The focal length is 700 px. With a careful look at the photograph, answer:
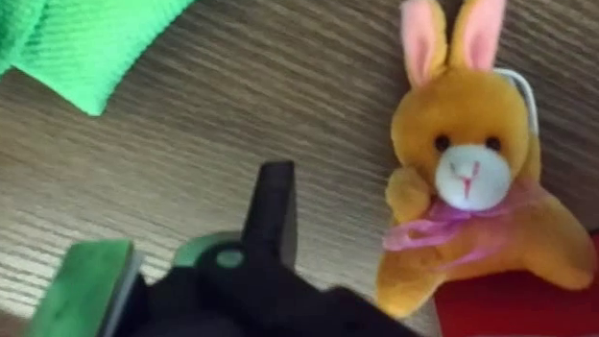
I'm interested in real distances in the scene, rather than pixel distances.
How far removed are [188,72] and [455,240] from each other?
3.55 inches

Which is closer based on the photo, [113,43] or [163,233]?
[113,43]

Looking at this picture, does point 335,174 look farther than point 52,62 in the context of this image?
Yes

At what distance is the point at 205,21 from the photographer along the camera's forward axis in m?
0.201

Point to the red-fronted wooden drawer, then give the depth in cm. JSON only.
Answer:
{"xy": [548, 312], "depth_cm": 19.1}

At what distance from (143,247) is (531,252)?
0.122 meters

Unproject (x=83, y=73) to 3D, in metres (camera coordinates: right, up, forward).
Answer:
(-0.056, 0.025, 0.190)

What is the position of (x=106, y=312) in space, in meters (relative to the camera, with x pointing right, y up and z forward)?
(-0.027, -0.020, 0.104)

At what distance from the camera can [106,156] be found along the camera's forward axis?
0.222 meters

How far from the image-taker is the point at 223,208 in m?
0.227

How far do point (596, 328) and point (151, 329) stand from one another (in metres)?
0.122

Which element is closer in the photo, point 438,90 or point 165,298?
point 165,298

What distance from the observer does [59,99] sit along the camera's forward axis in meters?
0.215

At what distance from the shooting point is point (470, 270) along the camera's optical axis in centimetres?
19.3

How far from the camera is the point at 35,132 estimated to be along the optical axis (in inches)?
8.66

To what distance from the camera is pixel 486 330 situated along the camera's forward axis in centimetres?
19.1

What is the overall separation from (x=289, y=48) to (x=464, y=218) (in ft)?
0.227

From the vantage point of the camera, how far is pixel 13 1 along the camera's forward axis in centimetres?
18.4
